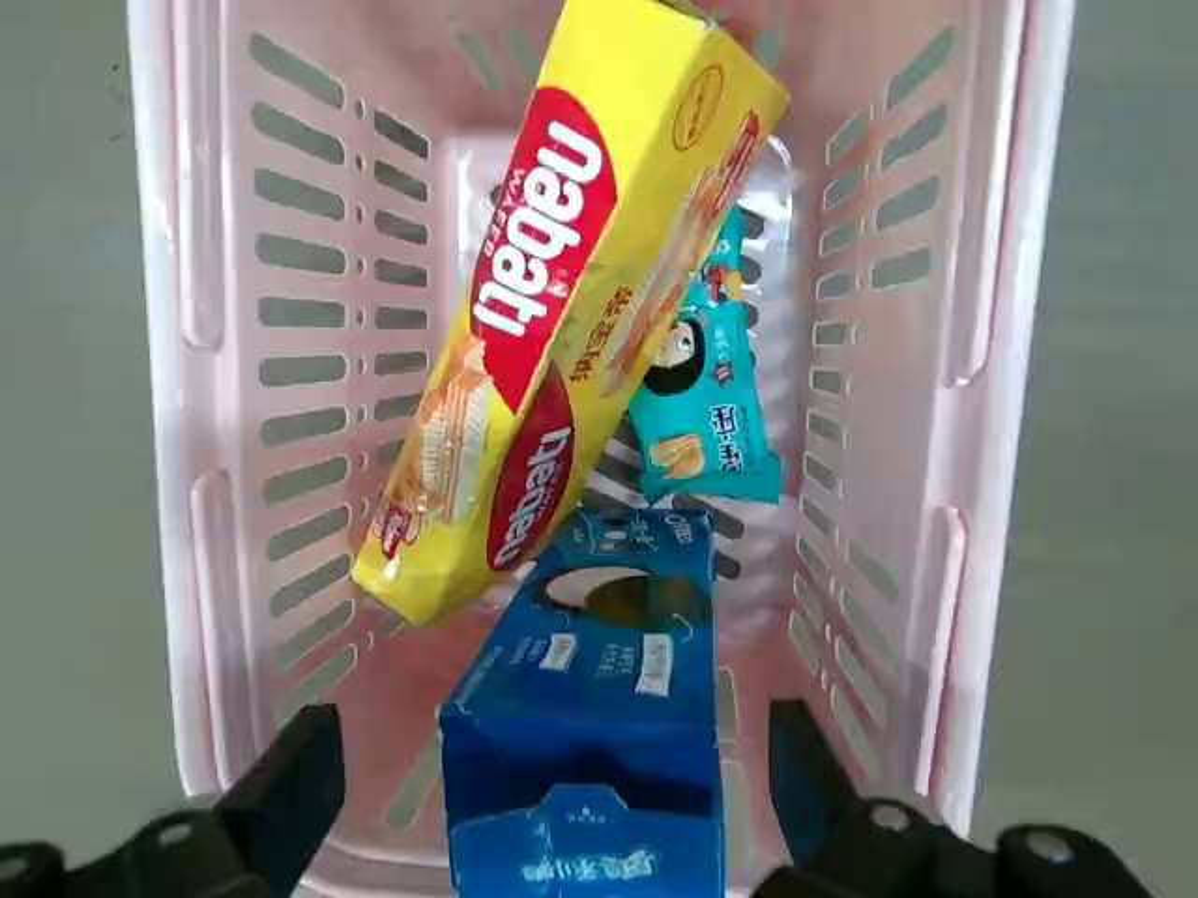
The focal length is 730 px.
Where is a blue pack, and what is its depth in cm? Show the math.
Position in the image: (581, 743)
Edges: (440, 710), (713, 702)
Apparent size = √((713 − 440)² + (710 − 702)²) = 273 px
Real size ≈ 5.7 cm
Depth = focal length × real size / apparent size = 730 × 5.7 / 273 = 15.2 cm
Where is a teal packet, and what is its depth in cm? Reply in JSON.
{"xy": [697, 403], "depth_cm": 27.2}
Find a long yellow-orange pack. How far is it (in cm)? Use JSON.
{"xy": [650, 113], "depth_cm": 17.3}
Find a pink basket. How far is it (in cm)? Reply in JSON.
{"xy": [322, 141], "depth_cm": 21.7}
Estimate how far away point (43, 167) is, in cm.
32.8
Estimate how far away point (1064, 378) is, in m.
0.295
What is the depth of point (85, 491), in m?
0.351
